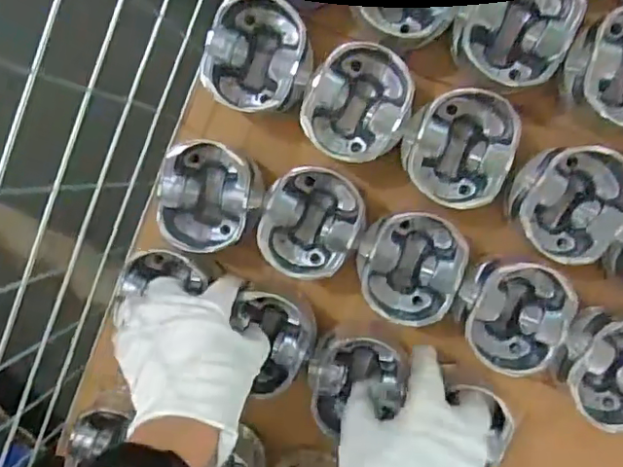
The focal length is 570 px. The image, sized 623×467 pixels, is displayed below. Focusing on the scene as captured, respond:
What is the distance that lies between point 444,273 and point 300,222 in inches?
4.75

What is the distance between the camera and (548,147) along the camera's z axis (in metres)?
0.45

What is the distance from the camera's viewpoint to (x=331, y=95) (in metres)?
0.42

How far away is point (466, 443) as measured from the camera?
38.9cm

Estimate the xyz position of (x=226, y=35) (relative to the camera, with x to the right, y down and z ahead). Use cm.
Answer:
(-6.3, -14.7, 42.3)

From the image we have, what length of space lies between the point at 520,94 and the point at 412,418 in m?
0.26

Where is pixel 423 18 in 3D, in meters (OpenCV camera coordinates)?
(0.081, -0.154, 0.414)

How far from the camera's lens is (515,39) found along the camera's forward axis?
1.434ft

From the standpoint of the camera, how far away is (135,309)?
0.41m

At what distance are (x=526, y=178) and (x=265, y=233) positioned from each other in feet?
0.66

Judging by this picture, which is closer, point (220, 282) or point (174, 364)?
point (174, 364)

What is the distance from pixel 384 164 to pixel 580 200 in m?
0.15

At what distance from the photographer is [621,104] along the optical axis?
1.432 feet

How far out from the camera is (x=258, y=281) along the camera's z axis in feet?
1.61

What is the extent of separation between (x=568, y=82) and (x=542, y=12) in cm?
5.5

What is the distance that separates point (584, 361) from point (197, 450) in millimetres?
288

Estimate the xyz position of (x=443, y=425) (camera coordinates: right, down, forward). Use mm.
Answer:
(87, 128, 383)

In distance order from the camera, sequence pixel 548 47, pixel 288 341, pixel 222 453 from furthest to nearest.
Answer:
pixel 288 341, pixel 548 47, pixel 222 453

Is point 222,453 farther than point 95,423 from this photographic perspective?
No

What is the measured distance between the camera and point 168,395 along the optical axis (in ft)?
1.21

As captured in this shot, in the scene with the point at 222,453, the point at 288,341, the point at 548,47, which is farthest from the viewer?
the point at 288,341

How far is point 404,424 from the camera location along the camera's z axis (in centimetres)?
37.7

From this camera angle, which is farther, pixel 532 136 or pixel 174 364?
pixel 532 136
